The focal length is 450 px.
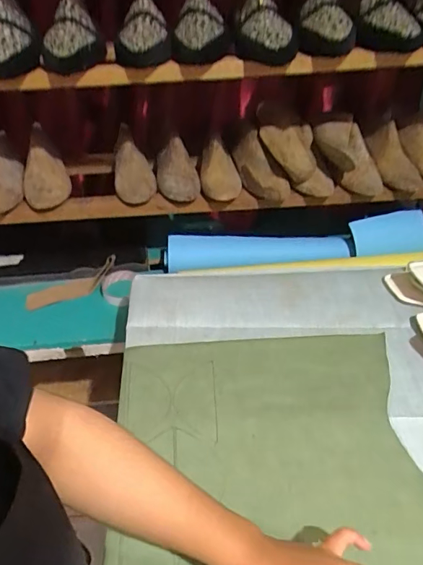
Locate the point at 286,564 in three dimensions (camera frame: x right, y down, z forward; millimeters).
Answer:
(58, 221, 351)

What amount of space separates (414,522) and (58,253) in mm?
917

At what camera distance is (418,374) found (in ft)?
2.02

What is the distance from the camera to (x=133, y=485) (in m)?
0.35

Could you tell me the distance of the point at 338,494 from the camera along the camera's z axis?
0.49 meters

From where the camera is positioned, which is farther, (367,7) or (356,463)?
(367,7)

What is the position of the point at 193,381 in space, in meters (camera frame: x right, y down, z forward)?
(-0.023, 0.130, 0.590)

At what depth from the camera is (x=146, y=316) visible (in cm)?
68.8

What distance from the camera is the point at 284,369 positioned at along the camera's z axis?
0.60 meters

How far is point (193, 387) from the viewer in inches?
23.03

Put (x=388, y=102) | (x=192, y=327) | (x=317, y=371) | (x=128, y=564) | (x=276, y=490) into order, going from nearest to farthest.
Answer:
1. (x=128, y=564)
2. (x=276, y=490)
3. (x=317, y=371)
4. (x=192, y=327)
5. (x=388, y=102)

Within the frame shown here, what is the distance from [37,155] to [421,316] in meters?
0.71

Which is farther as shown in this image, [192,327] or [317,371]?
[192,327]

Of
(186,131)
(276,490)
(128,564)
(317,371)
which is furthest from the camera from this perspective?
(186,131)

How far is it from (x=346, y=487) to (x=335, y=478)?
0.56 inches

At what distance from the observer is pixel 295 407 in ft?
1.86

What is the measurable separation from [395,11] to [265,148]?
28.0cm

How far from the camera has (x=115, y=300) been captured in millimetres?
917

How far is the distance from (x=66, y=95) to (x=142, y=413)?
0.78 m

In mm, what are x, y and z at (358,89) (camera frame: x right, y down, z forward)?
(277, -364, 846)

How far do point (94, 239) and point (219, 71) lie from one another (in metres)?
0.59

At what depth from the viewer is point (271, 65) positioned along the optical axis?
25.20 inches

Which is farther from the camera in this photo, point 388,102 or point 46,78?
point 388,102
